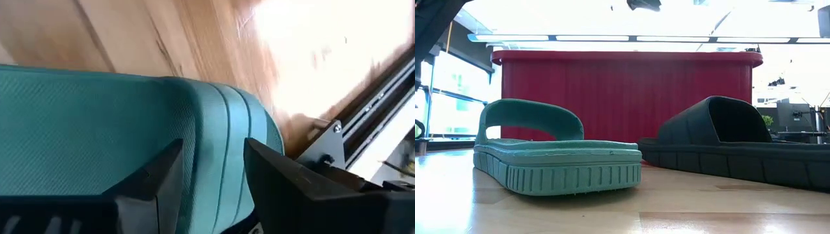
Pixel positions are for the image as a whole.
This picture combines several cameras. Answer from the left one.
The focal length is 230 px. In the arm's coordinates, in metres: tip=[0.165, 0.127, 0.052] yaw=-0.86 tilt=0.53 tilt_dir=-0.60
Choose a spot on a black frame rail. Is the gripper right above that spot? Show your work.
Black frame rail: pixel (359, 132)
Going straight down, the gripper lands at: (209, 142)
Error right in the image ≈ 0.273 m
Error up in the image ≈ -0.053 m, ignoring height (the point only appears above the landing spot because of the viewpoint)
Image right, in the arm's axes = (cos(yaw), sin(yaw)) = (cos(-0.86), sin(-0.86)) = (0.652, -0.758)
Image up, in the arm's axes = (-sin(yaw), cos(yaw)) = (0.758, 0.652)
Move = error right * image right + error up * image up = 0.273 * (0.652, -0.758) + (-0.053) * (0.758, 0.652) = (0.138, -0.241) m
Target = tip + move = (0.165, 0.127) + (0.138, -0.241) = (0.303, -0.114) m
Distance to move = sqrt(0.138^2 + (-0.241)^2) = 0.278 m
Lined up (within 0.02 m)? 0.278 >= 0.02, so no
